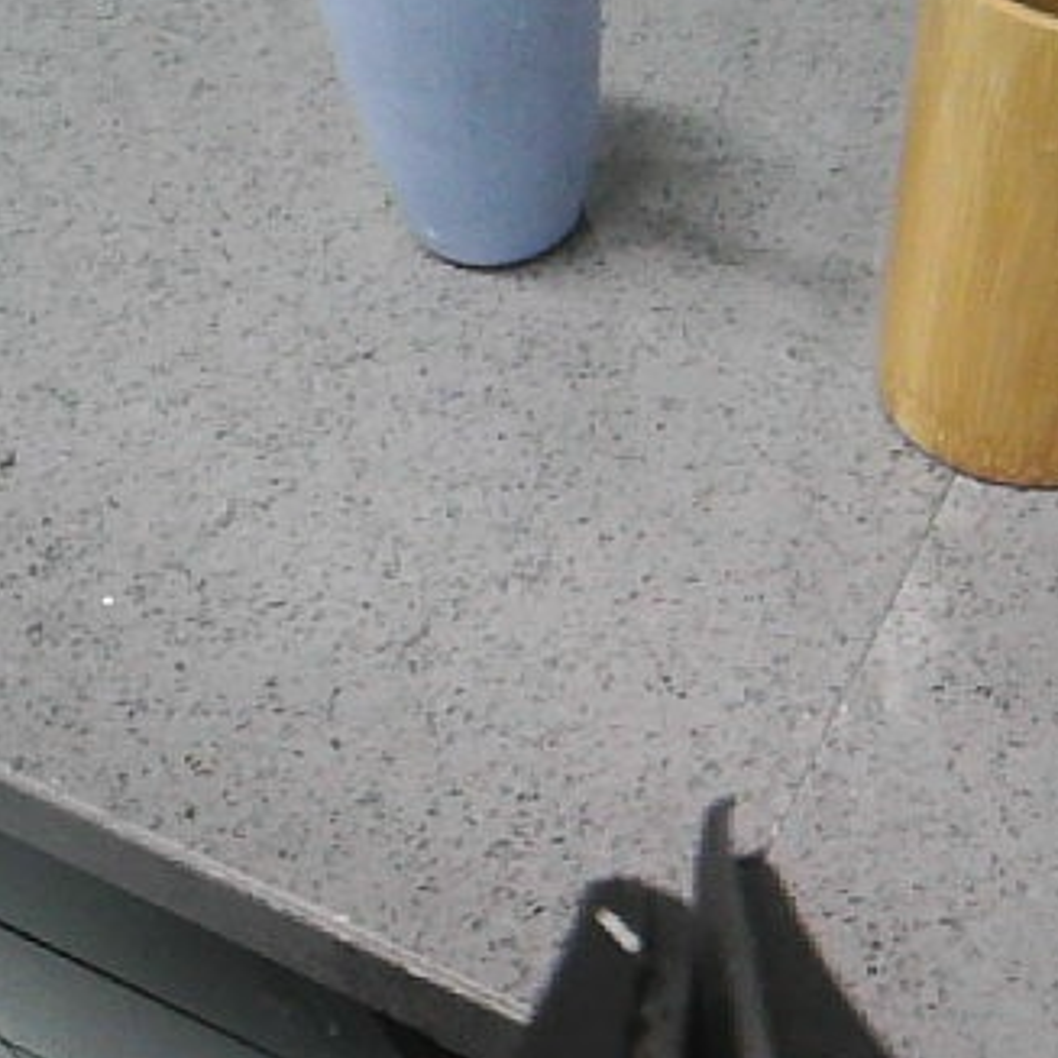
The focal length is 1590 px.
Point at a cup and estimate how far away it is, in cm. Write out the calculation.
Location: (467, 37)
Edge pixels: (331, 42), (596, 42)
Span in pixels = 596 − 331 = 265 px
True span ≈ 6.8 cm
Depth = focal length × true span ÷ span in pixels = 1590 × 6.8 ÷ 265 = 40.8 cm
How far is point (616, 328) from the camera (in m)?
0.45
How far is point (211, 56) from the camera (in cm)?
54.1
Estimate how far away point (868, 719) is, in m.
0.37
